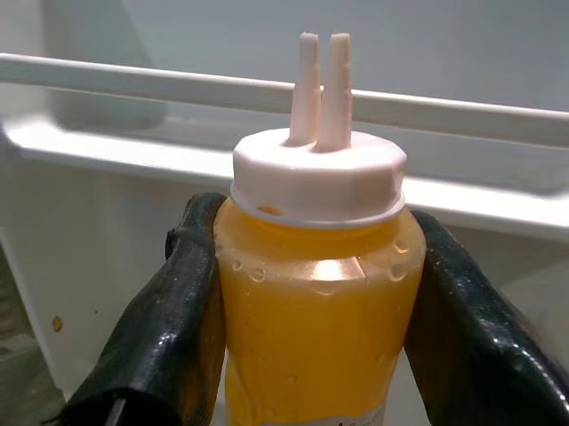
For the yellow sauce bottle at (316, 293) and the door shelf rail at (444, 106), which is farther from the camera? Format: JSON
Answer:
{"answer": "door shelf rail"}
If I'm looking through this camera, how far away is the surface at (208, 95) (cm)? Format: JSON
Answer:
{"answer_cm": 16.7}
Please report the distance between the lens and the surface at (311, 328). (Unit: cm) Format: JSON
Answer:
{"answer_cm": 6.3}
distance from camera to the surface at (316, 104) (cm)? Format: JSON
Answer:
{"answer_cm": 6.3}
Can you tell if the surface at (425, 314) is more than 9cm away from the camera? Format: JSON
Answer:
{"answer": false}
